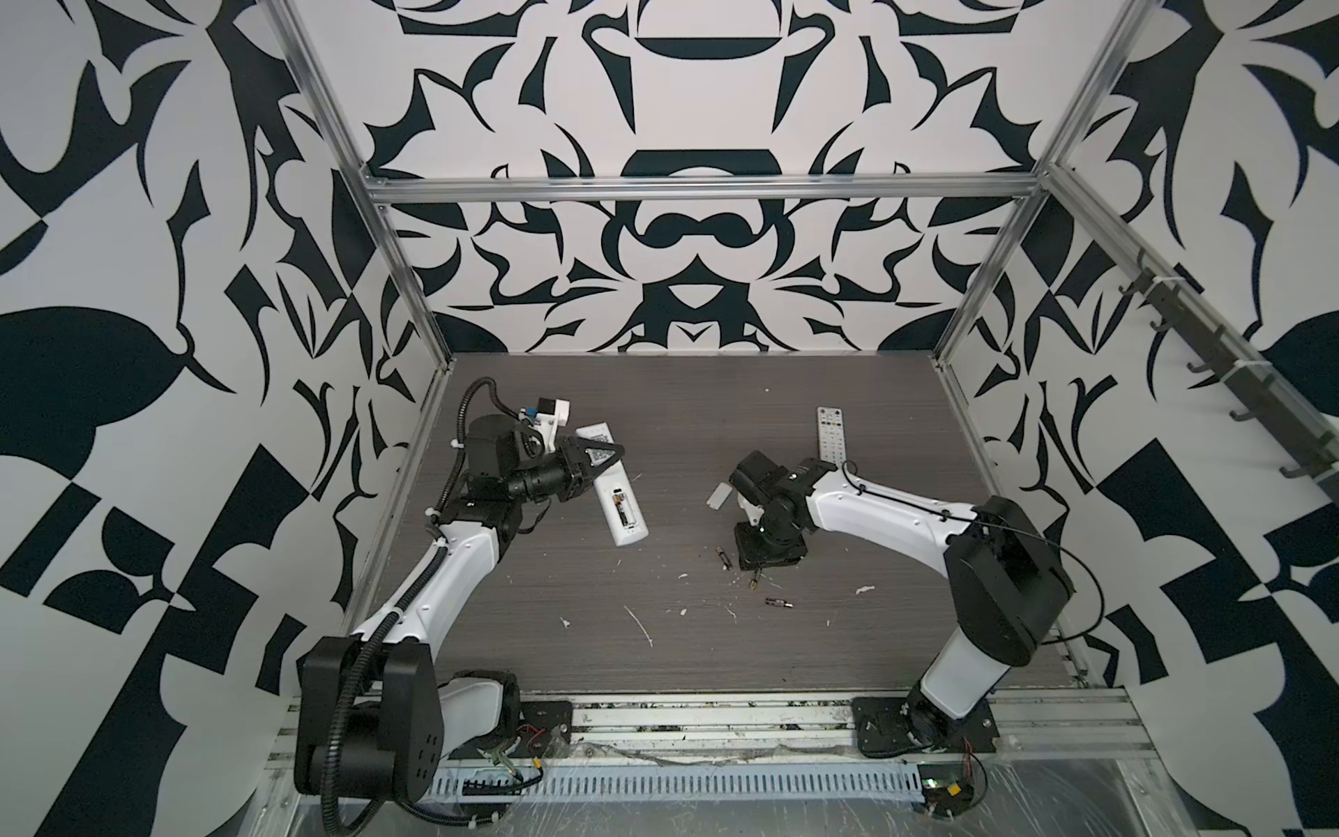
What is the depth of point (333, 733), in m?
0.365
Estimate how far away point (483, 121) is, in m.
0.880
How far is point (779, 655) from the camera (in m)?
0.820
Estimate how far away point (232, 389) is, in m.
0.681
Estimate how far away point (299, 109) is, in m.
0.812
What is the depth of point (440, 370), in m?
1.275
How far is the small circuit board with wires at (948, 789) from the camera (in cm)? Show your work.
Physical size: about 6.9 cm
Edges: (922, 789), (974, 789)
Apparent size = 974 - 922 = 52 px
Focal length: about 530 px
Depth = focal length * physical size / apparent size = 530 * 6.9 / 52 = 70.3 cm
